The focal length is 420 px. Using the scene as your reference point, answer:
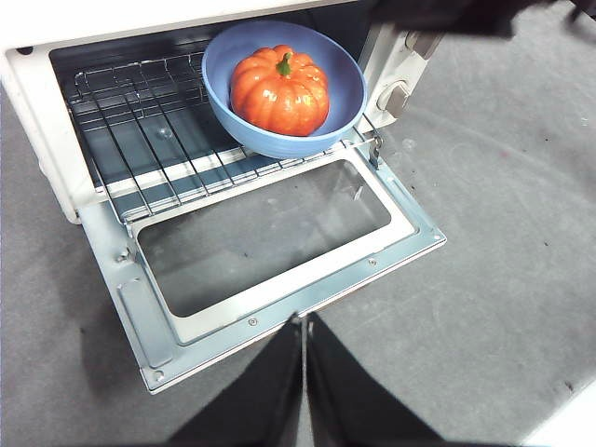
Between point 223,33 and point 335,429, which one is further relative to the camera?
point 223,33

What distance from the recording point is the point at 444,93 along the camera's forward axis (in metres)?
0.605

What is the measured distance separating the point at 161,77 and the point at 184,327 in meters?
0.265

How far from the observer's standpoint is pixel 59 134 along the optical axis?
27.3cm

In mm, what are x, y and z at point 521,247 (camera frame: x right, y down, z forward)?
(247, 26, 485)

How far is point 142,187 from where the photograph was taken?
365 millimetres

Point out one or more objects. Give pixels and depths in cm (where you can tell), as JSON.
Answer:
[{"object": "wide blue ribbed bowl", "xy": [341, 75], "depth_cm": 38.1}, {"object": "wire rack", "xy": [139, 139]}, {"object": "small glossy orange ribbed pumpkin", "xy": [279, 89], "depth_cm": 33.0}]

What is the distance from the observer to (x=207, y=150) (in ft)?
1.351

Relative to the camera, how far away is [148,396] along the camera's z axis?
1.065 feet

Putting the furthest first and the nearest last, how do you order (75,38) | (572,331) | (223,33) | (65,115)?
(572,331), (223,33), (65,115), (75,38)

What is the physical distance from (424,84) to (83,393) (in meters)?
0.549

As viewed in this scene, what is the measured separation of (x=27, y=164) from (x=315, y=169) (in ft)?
0.941

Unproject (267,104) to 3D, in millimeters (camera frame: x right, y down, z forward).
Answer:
(-29, -93, 328)

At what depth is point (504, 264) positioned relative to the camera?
466 mm

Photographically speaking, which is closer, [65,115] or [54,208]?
[65,115]

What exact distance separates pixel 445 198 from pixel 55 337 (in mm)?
414

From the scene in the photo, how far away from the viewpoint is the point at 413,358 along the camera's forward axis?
0.386 m

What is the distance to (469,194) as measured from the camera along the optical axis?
1.676 ft
